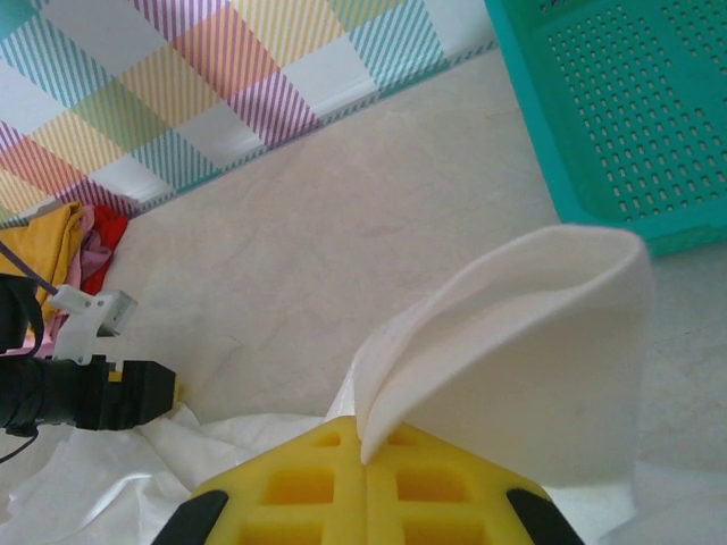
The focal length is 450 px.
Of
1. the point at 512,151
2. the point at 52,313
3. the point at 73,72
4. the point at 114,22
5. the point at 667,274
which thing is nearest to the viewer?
the point at 667,274

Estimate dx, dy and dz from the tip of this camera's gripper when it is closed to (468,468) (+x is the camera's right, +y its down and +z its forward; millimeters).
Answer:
(15, -5, -24)

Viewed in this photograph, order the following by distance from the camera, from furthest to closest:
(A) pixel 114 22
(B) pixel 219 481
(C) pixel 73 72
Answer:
(C) pixel 73 72
(A) pixel 114 22
(B) pixel 219 481

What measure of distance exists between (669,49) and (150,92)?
542 millimetres

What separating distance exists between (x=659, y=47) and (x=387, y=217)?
276 mm

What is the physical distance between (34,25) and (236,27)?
0.209 metres

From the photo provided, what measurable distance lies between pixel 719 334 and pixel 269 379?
0.354 m

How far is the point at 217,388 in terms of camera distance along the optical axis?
45.8cm

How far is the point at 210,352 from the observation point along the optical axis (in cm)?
48.5

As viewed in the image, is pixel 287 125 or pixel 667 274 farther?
pixel 287 125

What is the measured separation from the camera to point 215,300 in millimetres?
518

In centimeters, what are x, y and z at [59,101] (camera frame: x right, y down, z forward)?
(-36.6, -21.2, 54.2)

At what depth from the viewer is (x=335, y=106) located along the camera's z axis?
0.568 m

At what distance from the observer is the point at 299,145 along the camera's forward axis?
0.568 meters

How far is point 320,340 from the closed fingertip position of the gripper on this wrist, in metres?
0.333

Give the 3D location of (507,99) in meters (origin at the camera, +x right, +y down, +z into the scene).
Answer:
(0.148, -0.174, 0.441)

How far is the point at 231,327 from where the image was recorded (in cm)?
48.6

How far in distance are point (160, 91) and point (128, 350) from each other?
321 mm

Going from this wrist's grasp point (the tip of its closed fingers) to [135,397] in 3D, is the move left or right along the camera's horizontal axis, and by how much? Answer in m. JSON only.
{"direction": "left", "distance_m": 0.208}

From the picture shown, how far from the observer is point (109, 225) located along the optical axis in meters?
0.675

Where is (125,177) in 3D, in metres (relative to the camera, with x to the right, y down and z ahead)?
(-0.345, -0.143, 0.657)

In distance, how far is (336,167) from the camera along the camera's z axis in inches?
20.37

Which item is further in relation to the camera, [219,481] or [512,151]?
[512,151]

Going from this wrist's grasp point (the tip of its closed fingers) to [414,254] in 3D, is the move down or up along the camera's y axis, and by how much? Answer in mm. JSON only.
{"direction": "up", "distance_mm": 53}

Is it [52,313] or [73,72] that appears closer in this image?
[73,72]

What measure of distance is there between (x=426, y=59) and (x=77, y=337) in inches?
18.66

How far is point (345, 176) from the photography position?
1.651 feet
